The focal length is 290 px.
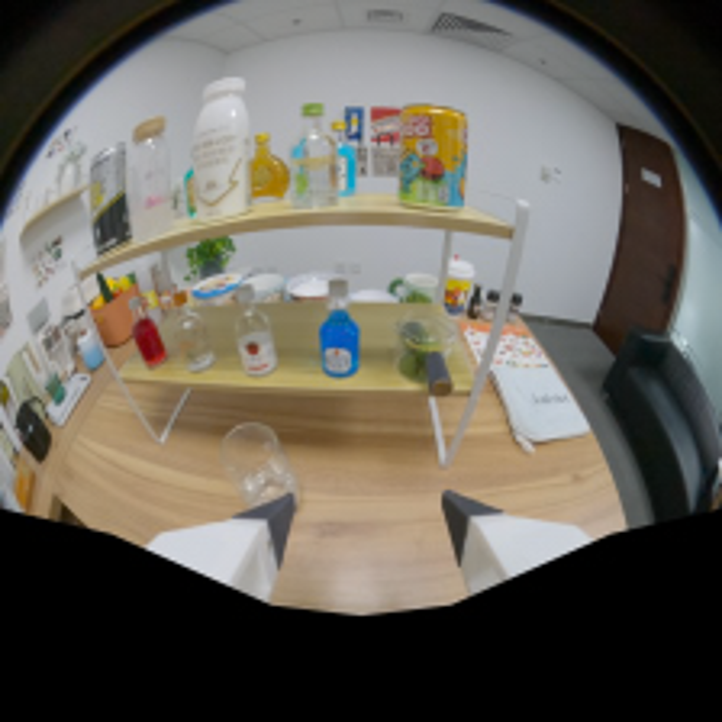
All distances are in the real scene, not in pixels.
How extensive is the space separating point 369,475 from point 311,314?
0.247m

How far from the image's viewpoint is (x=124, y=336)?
62.5cm

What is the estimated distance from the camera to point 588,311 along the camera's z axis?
83.77 inches

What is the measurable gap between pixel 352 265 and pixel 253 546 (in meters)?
2.101

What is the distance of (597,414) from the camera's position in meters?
1.355

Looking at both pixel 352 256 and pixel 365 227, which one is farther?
pixel 352 256

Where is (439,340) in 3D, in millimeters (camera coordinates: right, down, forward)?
(73, -21, 253)

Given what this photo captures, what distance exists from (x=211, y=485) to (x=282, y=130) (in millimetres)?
2081

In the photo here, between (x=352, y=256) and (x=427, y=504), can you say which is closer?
(x=427, y=504)

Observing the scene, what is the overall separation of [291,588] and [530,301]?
2594 millimetres

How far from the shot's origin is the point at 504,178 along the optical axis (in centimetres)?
151.9

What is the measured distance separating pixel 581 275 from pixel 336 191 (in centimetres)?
277.4

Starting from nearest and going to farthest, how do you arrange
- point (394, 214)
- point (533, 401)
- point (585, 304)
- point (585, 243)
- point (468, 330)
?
point (394, 214), point (533, 401), point (468, 330), point (585, 243), point (585, 304)

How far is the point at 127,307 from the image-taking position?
61.6 centimetres

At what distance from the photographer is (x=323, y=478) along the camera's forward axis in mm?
368

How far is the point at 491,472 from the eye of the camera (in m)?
0.368

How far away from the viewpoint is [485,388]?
1.682 ft

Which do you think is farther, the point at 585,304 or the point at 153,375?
the point at 585,304

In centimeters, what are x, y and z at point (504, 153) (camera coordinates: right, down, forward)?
(103.7, -152.3, 138.4)

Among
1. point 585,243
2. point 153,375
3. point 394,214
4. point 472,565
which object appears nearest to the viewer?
point 472,565

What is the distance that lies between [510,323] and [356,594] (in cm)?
74.2

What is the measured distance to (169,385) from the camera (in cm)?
29.0

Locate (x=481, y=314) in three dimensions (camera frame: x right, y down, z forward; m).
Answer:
(0.331, -0.134, 0.717)
